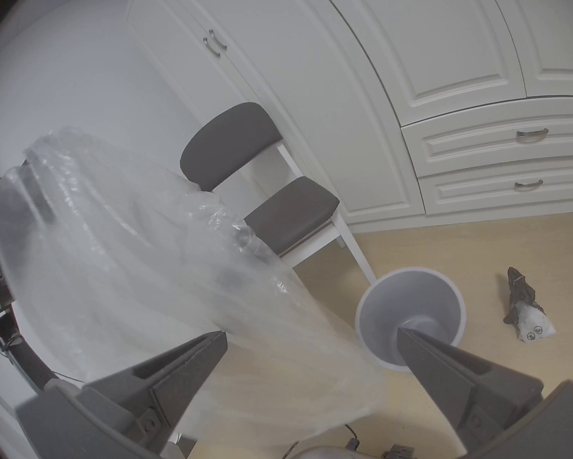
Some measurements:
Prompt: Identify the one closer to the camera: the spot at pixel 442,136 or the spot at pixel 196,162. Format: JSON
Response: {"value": "spot at pixel 442,136"}

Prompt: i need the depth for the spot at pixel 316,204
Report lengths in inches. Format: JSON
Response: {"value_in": 17.1}

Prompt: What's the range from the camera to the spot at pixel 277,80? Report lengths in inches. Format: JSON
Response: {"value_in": 21.3}

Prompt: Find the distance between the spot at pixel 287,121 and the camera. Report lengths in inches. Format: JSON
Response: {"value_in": 25.6}

